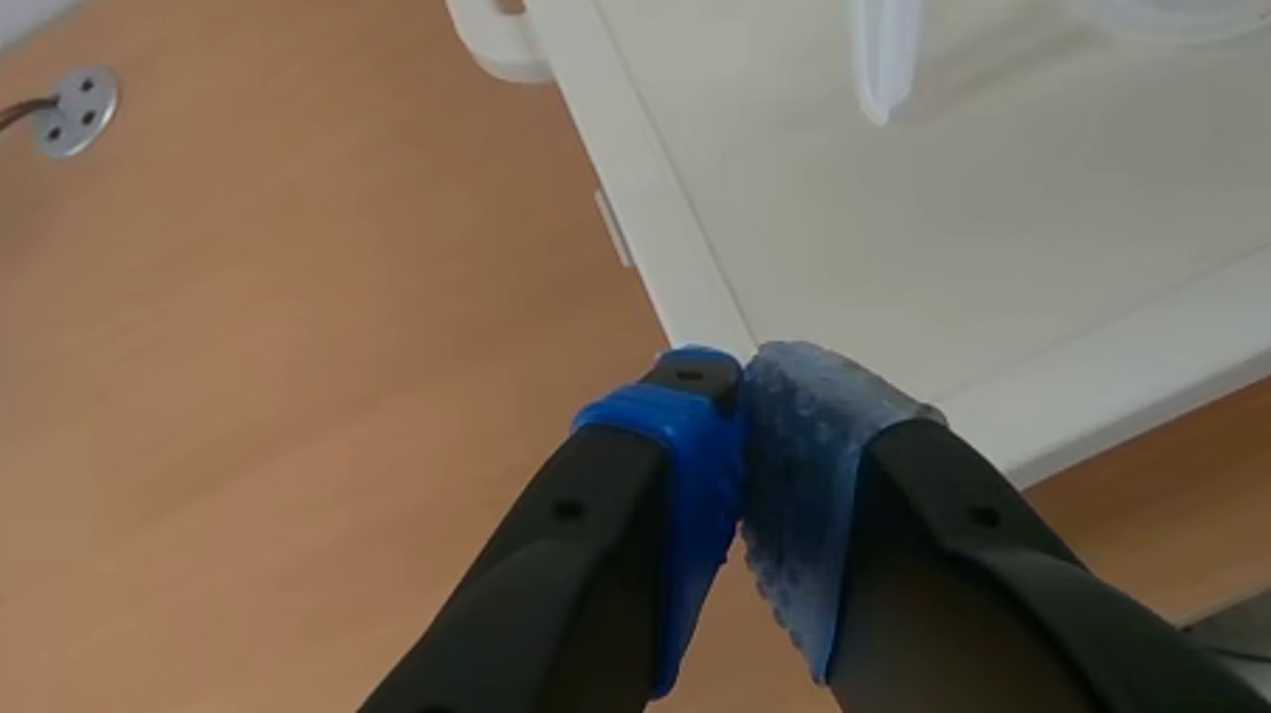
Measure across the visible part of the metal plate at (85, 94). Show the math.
Physical size ≈ 7.5 cm
Opposite edges: (39, 149), (115, 73)
Size in the image = √((115 - 39)² + (149 - 73)²) = 107 px
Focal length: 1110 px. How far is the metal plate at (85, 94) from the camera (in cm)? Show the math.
Distance from the camera = focal length × physical size / size in the image = 1110 × 7.5 / 107 = 77.8 cm
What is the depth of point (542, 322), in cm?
58.3
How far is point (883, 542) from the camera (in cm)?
9.9
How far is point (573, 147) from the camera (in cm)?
61.6
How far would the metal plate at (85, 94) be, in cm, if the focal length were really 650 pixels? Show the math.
Distance from the camera = focal length × physical size / size in the image = 650 × 7.5 / 107 = 45.6 cm
